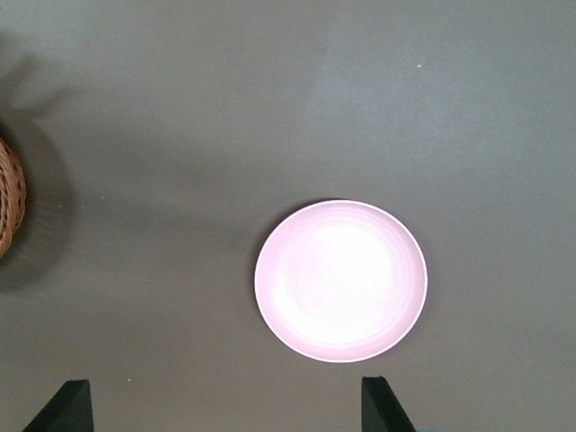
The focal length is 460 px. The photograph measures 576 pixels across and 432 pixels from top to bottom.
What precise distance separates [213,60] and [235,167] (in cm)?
12.2

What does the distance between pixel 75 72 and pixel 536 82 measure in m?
0.515

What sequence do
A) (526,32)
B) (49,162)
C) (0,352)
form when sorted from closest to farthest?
(526,32), (49,162), (0,352)

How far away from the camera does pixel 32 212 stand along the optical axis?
555mm

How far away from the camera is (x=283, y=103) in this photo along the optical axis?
1.706ft

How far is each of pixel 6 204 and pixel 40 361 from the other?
0.787 ft

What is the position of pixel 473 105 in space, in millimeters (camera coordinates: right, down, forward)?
(201, -120, 514)

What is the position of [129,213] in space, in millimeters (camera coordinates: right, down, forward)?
(-194, -3, 551)

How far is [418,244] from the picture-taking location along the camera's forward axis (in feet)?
1.785

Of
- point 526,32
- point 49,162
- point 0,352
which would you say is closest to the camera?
point 526,32

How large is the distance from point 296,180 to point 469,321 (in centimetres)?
26.7

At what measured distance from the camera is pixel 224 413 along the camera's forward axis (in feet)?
1.956

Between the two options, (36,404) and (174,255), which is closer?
(174,255)

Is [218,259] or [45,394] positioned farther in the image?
[45,394]

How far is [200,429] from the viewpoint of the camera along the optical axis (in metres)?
0.602

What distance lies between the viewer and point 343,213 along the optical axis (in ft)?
1.734

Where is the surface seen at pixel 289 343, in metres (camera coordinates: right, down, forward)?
(0.001, 0.154, 0.551)

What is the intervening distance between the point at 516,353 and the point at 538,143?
249mm

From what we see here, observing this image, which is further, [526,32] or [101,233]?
[101,233]

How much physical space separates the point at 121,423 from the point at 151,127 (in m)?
0.401

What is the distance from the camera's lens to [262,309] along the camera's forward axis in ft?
1.778

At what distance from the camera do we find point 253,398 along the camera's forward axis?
590 millimetres

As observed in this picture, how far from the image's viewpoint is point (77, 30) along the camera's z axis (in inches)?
20.19
